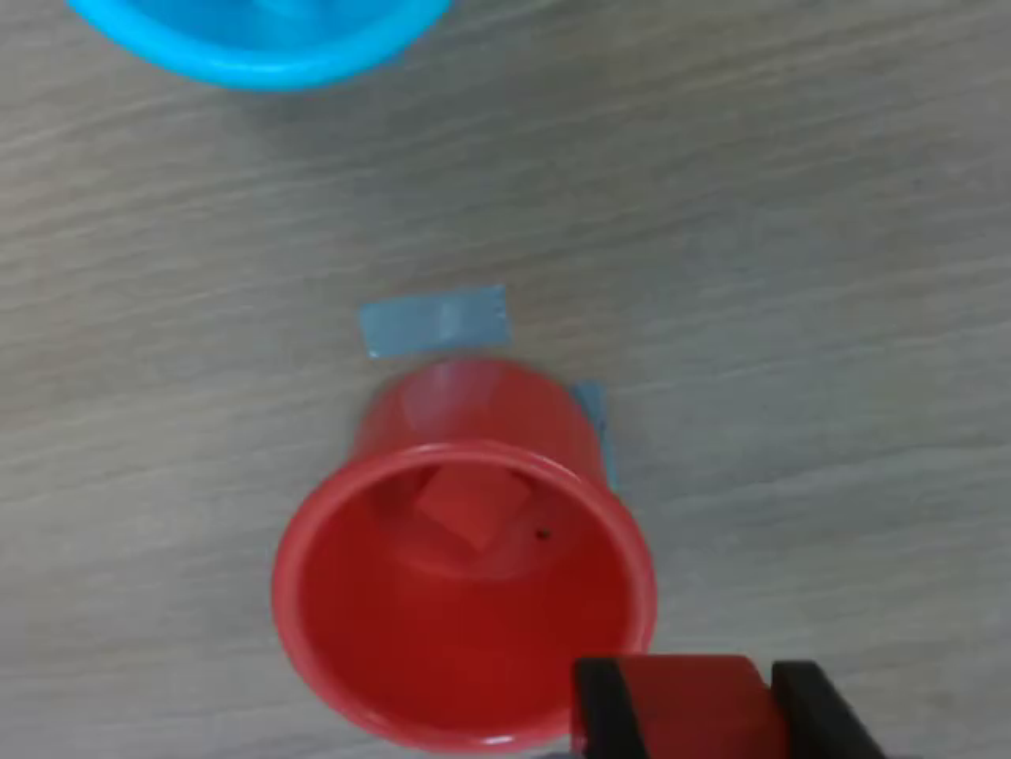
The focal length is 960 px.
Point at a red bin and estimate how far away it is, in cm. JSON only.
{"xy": [390, 592], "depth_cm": 29.8}
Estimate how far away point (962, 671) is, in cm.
33.7
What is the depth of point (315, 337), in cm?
29.1
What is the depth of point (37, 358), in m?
0.295
